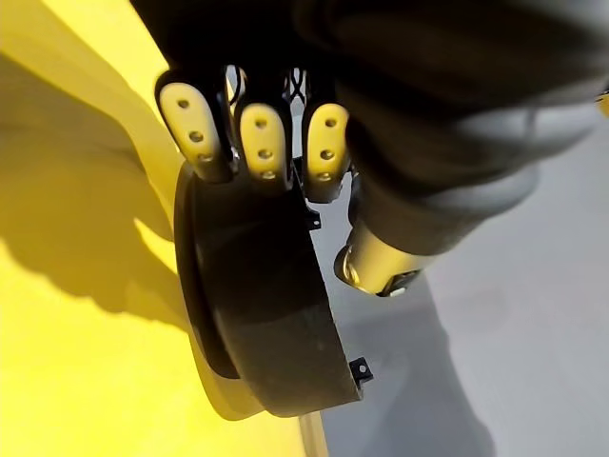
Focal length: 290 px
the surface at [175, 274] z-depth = 17 cm
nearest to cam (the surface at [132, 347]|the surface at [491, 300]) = the surface at [132, 347]
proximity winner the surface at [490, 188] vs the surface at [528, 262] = the surface at [490, 188]
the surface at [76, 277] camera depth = 11 cm
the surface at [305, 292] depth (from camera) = 13 cm
